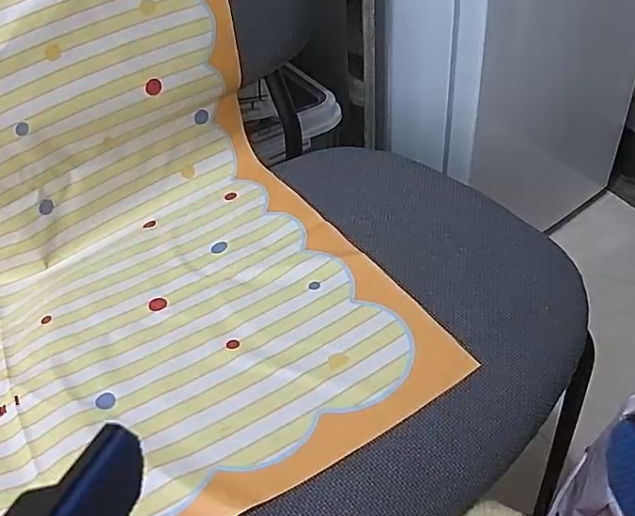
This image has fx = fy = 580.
| sensor-to-surface at <387, 371> distance | 380 mm |
| d(the surface at <457, 501>, the surface at <60, 506>) | 300 mm |
| farther object (the surface at <457, 501> | the surface at <207, 129>) | the surface at <207, 129> |
| depth gap the surface at <516, 163> vs the surface at <60, 506> | 800 mm |
| the surface at <49, 147> camera distance | 456 mm |
| the surface at <237, 382> observed depth | 386 mm |
